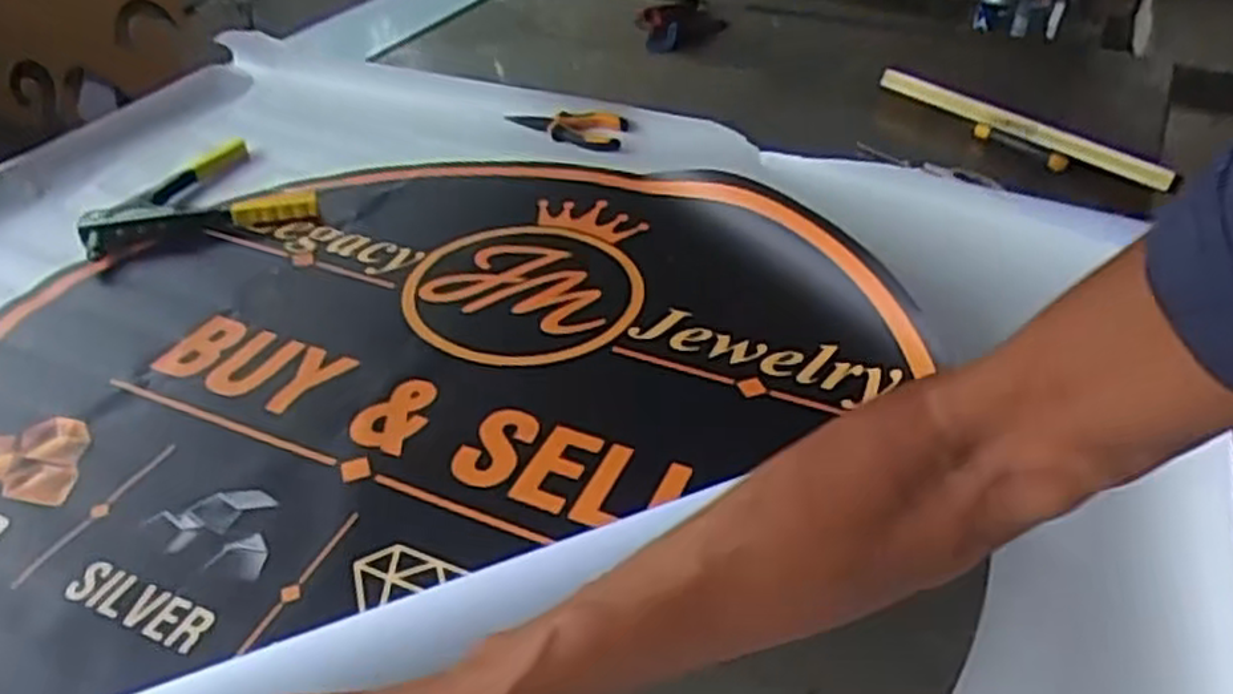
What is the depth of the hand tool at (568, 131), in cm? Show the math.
Edges: (508, 120), (628, 121)
Actual span across the view ≈ 15.5 cm
Apparent span = √((628 - 508)² + (121 - 120)²) = 120 px
Focal length ≈ 920 px
Depth = focal length × actual span / apparent span = 920 × 15.5 / 120 = 118.8 cm
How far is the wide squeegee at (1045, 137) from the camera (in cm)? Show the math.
Edges: (879, 84), (1169, 191)
Actual span across the view ≈ 39.1 cm
Apparent span = √((1169 - 879)² + (191 - 84)²) = 309 px
Depth = focal length × actual span / apparent span = 920 × 39.1 / 309 = 116.4 cm
